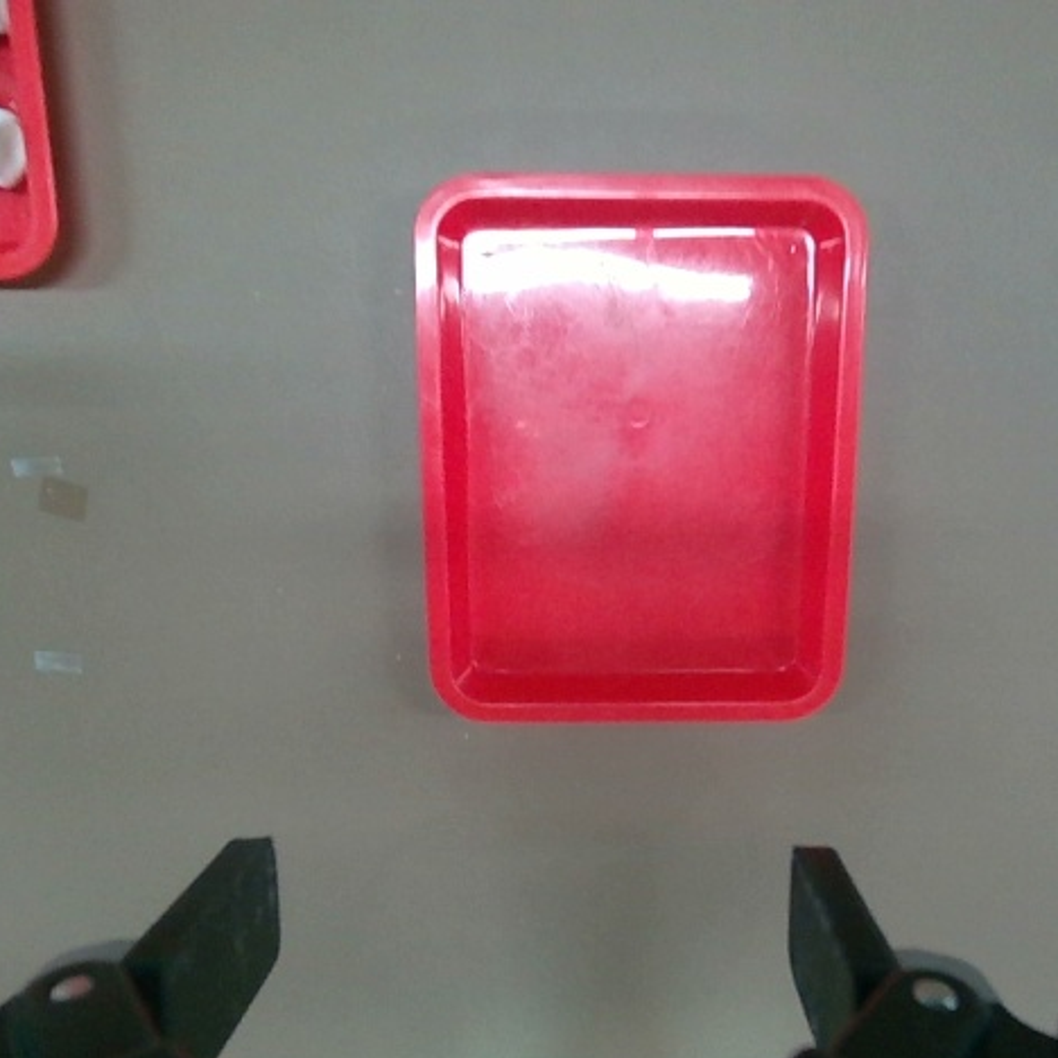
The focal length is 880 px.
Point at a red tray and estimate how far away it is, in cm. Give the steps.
Location: (643, 340)
Endpoints: (640, 177), (640, 720)
Span in the image = 720 - 177 = 543 px
Actual span ~ 32.9 cm
Distance from the camera = focal length * actual span / span in the image = 880 * 32.9 / 543 = 53.3 cm
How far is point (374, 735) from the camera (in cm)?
59.5
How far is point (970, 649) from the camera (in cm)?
58.8
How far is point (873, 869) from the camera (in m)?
0.620
